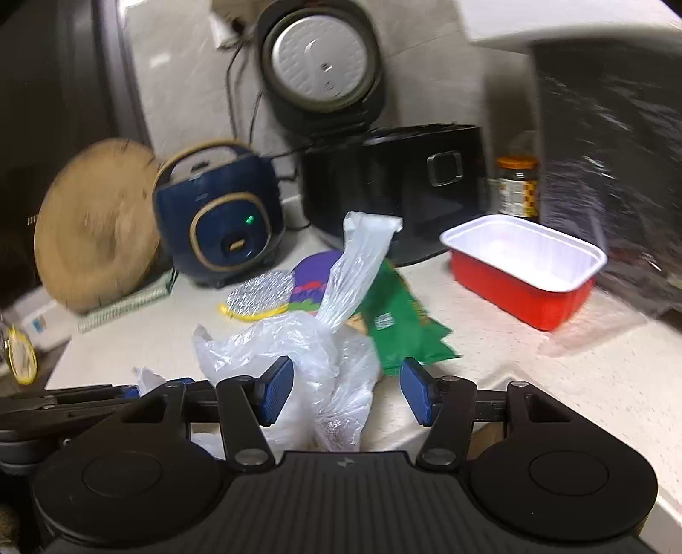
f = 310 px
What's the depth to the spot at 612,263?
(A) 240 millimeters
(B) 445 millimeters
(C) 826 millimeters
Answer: (A)
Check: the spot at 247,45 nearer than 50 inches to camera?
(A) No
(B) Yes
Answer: (B)
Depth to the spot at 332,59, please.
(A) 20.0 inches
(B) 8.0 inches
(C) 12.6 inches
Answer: (A)
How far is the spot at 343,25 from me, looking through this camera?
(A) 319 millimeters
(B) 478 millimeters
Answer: (B)
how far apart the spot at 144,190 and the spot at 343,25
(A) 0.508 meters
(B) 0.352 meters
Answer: (A)
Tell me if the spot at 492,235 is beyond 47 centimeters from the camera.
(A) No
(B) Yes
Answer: (A)
